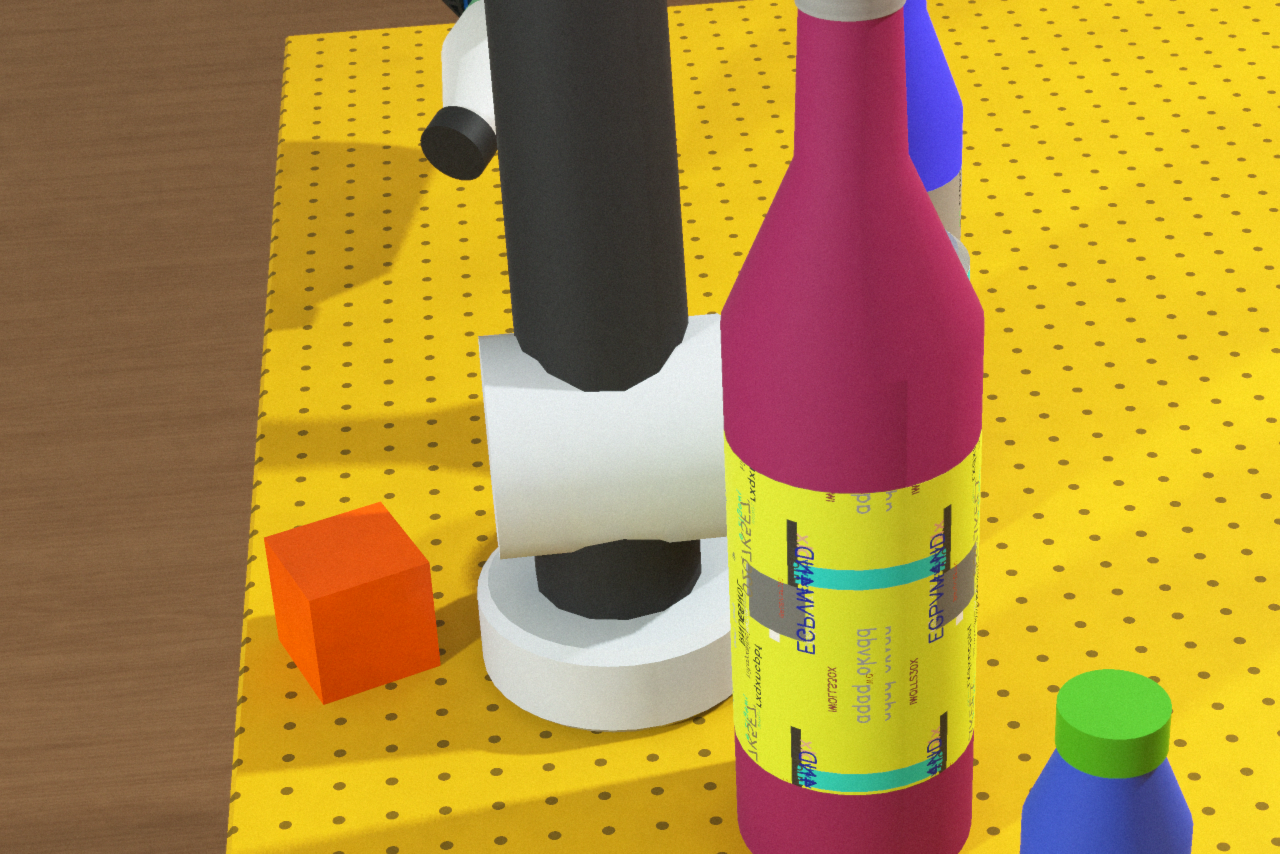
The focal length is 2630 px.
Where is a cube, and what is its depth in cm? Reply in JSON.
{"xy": [353, 602], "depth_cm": 90.3}
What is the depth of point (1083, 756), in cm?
68.5
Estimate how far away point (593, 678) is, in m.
0.881
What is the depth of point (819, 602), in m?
0.766
